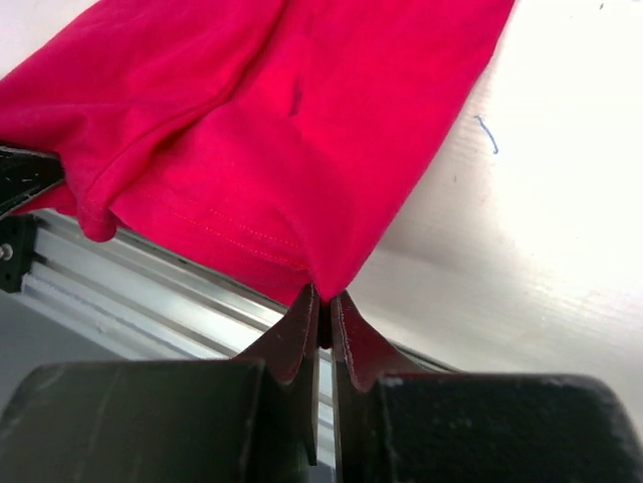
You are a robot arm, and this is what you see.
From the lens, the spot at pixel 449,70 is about 8.0 inches away.
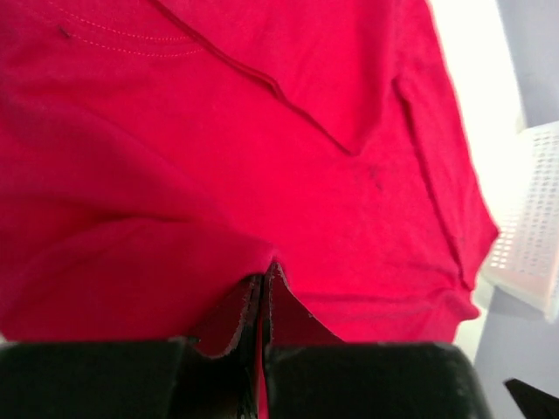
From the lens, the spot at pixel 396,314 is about 14.2 inches away.
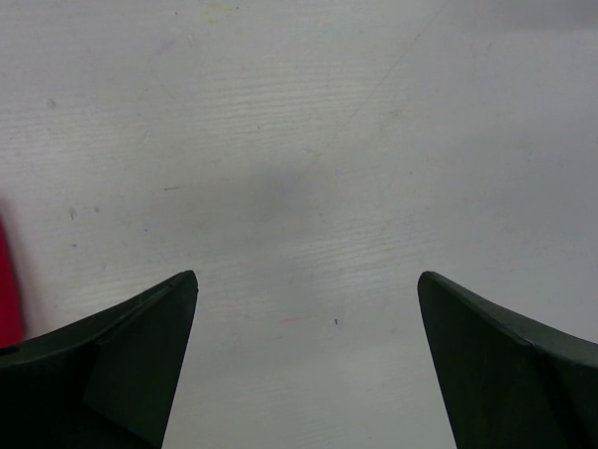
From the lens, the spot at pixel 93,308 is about 10.0 inches away.
